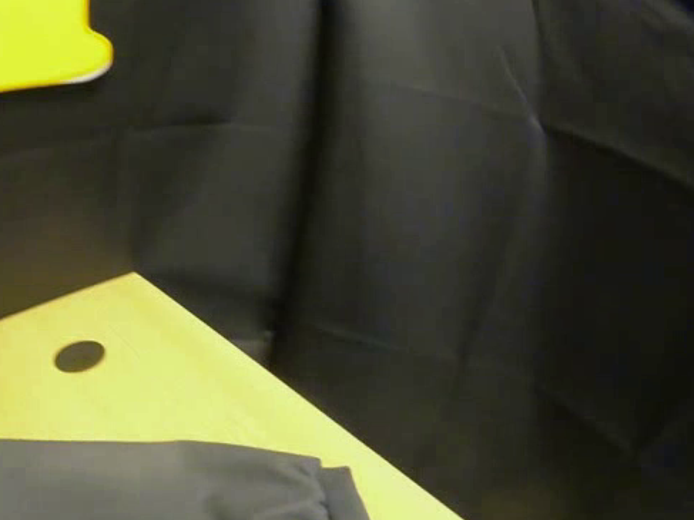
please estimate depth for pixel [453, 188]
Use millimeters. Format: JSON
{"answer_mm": 528}
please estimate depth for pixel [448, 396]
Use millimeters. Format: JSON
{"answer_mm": 614}
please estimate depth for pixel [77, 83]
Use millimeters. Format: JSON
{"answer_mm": 363}
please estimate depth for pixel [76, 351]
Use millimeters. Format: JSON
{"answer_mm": 389}
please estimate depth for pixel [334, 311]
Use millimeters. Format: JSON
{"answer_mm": 615}
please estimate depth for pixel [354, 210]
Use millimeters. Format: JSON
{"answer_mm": 562}
